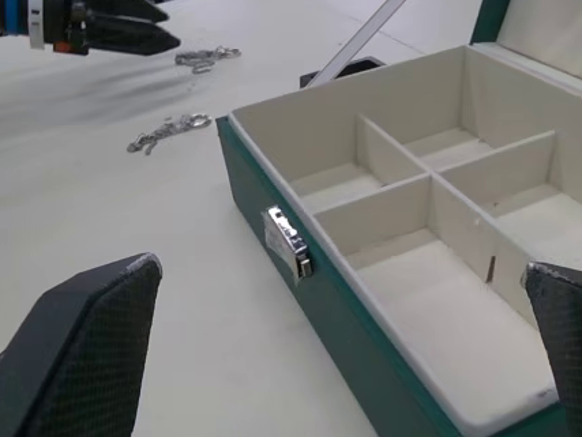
how far away is point 83,19 from the camera in this shot
Round it.
43 cm.
which of point 570,343 and point 90,214 does the camera see from farther away
Point 90,214.
distance camera point 38,46
Round it.
44 cm.
Which of these two is further from the camera: point 97,176, point 569,272?
Point 97,176.
What's the camera's distance to point 320,313? Round it.
22 cm.
